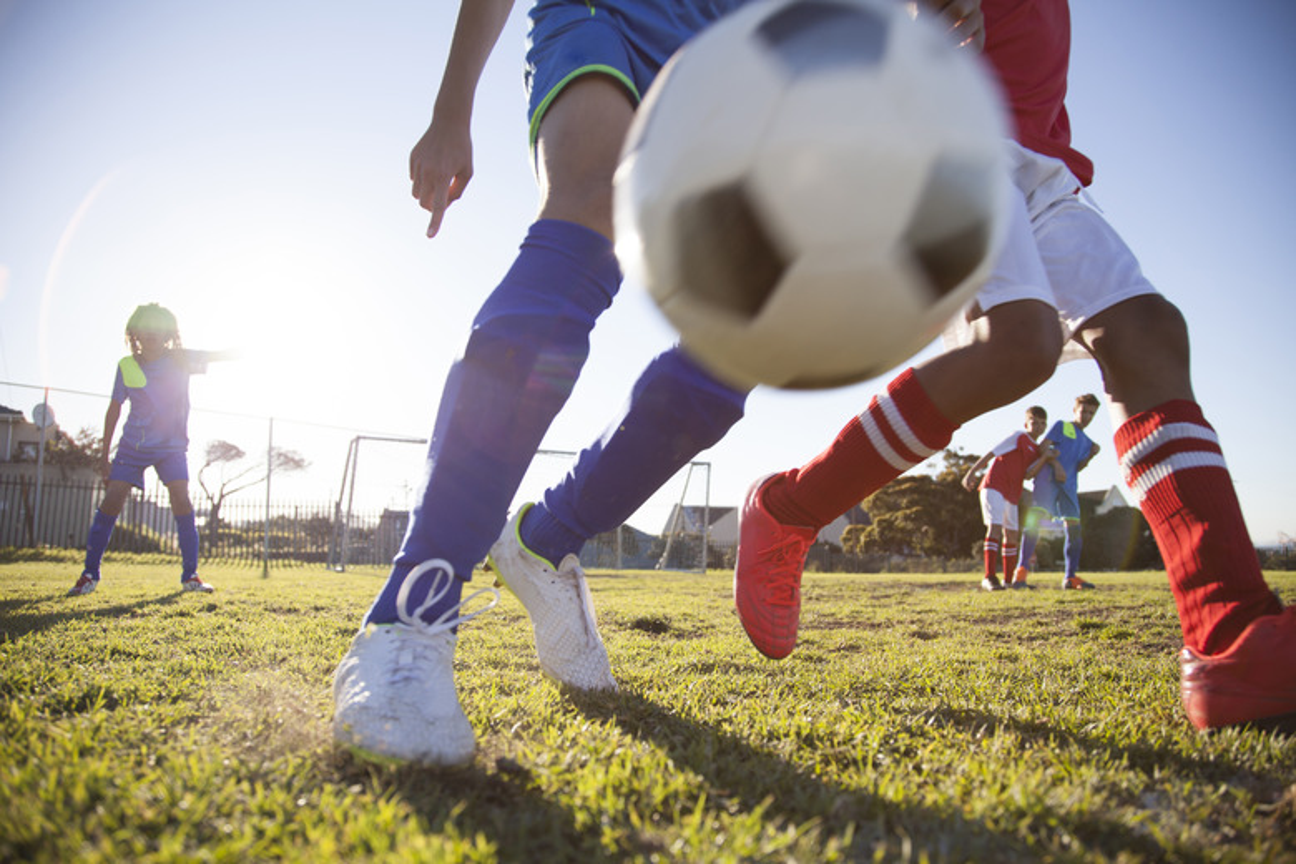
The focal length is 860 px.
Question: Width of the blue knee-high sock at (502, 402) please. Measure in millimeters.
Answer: 89 mm

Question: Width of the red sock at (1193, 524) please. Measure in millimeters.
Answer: 76 mm

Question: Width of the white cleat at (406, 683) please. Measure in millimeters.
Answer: 86 mm

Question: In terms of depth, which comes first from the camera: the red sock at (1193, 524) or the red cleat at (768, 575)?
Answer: The red sock

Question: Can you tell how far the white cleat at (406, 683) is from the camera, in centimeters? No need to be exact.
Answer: 61 cm

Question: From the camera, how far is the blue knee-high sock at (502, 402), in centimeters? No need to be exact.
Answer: 69 cm

